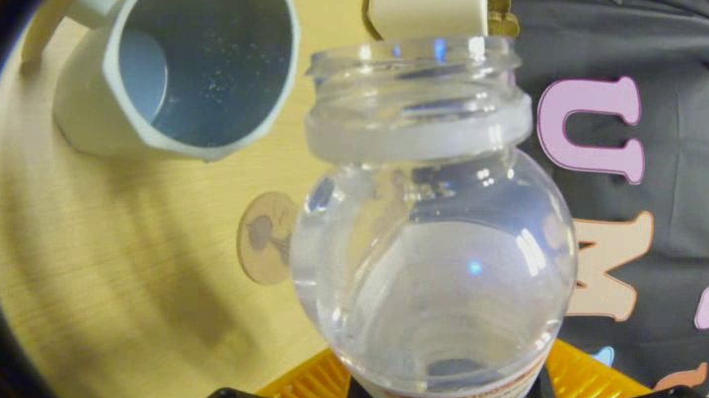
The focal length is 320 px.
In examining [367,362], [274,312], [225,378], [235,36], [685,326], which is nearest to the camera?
[367,362]

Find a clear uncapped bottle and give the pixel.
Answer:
(431, 252)

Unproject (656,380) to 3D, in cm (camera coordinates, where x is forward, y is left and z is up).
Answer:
(54.4, -92.6, -73.3)

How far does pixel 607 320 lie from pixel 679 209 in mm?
442

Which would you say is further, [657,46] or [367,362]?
[657,46]

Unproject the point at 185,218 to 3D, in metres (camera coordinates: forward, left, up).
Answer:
(0.200, 0.118, -0.013)

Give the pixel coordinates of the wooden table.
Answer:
(115,282)

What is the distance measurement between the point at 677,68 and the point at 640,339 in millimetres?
1028

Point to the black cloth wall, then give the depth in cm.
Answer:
(658, 35), 56.2 cm

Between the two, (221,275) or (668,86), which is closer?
(221,275)

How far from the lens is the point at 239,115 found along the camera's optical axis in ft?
0.348

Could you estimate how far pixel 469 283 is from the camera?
0.058 m

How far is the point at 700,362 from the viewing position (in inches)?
18.66

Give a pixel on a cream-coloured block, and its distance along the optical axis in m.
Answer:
[431,1], 0.333 m

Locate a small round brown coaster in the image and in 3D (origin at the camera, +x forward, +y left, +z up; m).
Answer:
(265,237), at (0.281, 0.081, -0.038)

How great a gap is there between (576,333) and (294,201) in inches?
34.27

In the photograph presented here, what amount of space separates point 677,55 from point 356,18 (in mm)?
1043

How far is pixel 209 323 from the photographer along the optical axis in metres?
0.212

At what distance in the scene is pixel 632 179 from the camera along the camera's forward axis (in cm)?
62.9

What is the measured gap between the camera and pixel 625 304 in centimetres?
62.4

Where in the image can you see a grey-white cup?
(184,60)

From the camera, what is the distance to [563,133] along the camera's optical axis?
28.11 inches

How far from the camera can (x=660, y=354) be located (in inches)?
21.84
